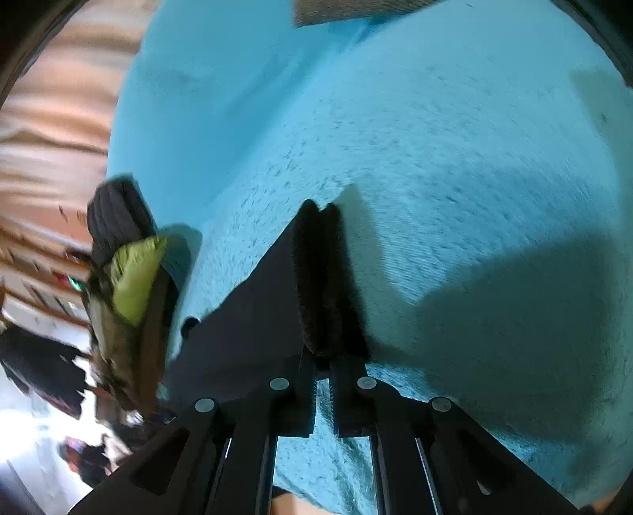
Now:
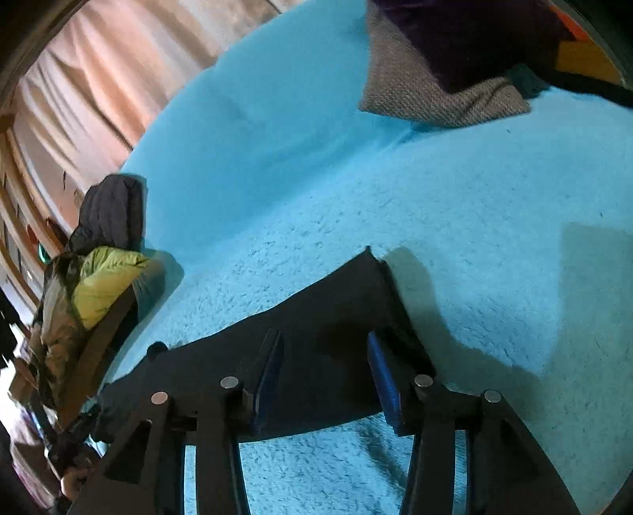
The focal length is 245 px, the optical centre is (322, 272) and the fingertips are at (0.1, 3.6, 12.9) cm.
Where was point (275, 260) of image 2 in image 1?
[258, 209]
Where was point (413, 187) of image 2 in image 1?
[365, 97]
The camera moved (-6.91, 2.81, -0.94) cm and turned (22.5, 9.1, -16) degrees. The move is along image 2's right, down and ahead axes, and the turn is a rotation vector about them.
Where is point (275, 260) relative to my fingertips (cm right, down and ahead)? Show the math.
Same point in image 1: (258, 209)
Lens distortion: small
With the camera's turn undone = (258, 209) rotated by (-22.5, -9.1, 16) degrees = (225, 284)
Disparity in x = 225 - 275 = -50 px
Pixels from centre = 225 - 322 = -97 px
Depth = (focal length * move right - pixels from centre * move ahead) / disparity = (245 * (-6.91) - (-97) * (-0.94)) / (-50) = (-1692.95 - 91.18) / (-50) = -1784.13 / (-50) = 35.7 cm
Right of the camera ~ -7.0 cm
Down from the camera ~ -1.7 cm
Offset = (right, down, depth) - fingertips = (-7.0, -1.7, 35.7) - (0.1, 3.6, 12.9) = (-7.1, -5.3, 22.8) cm
Between the fingers? no
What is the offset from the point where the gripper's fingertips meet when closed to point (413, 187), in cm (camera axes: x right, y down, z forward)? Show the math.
Same point in image 1: (365, 97)
Lens distortion: too large to triangulate
Depth by eye ~ 28.5 cm
Right of the camera ~ 11.6 cm
Down from the camera ~ -10.8 cm
Offset = (right, down, depth) - fingertips = (11.6, -10.8, 28.5) - (0.1, 3.6, 12.9) = (11.5, -14.4, 15.6) cm
Between the fingers? no
